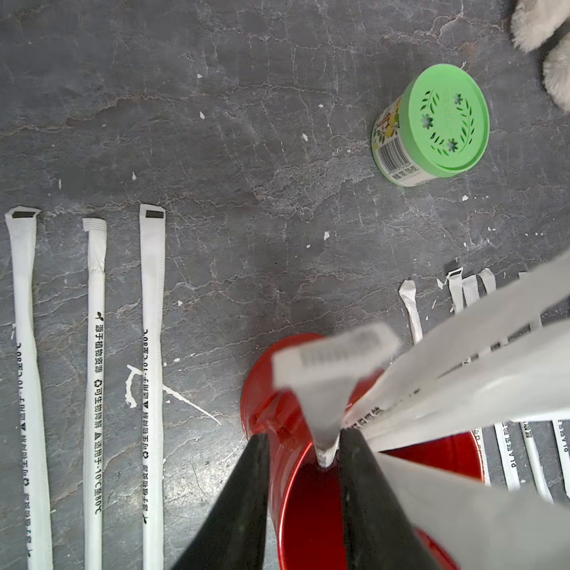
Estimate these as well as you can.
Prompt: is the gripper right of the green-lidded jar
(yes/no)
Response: no

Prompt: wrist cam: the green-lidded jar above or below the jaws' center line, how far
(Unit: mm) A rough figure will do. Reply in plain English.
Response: The green-lidded jar is 70 millimetres up.

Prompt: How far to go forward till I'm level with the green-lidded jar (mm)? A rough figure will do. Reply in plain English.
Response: About 165 millimetres, forward only.

